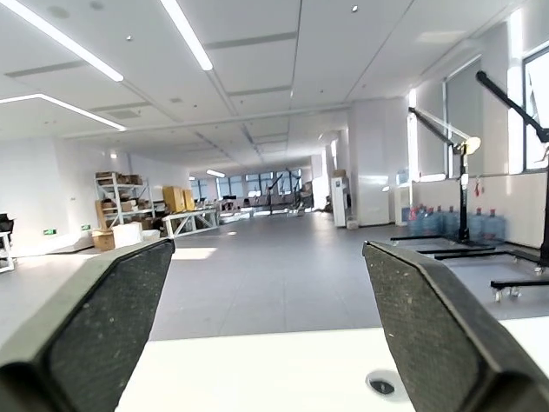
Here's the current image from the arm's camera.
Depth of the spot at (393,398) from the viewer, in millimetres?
287
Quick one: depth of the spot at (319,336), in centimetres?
41.3
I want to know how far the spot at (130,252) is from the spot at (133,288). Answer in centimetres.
1.0
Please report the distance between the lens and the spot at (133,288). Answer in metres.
0.070
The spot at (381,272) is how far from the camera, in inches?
3.3
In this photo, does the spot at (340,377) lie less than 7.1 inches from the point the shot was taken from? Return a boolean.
false
